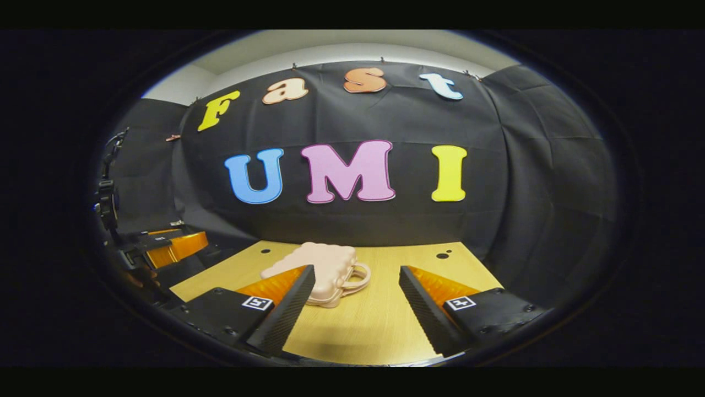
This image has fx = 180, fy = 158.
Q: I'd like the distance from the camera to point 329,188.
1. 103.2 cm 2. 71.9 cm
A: 2
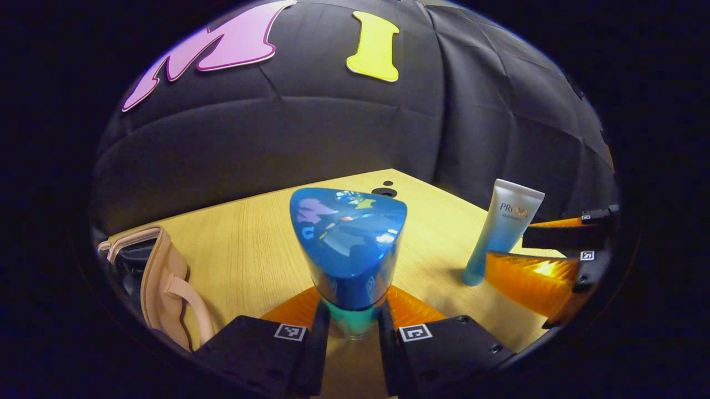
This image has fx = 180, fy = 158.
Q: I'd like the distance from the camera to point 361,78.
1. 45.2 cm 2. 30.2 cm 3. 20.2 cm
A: 2
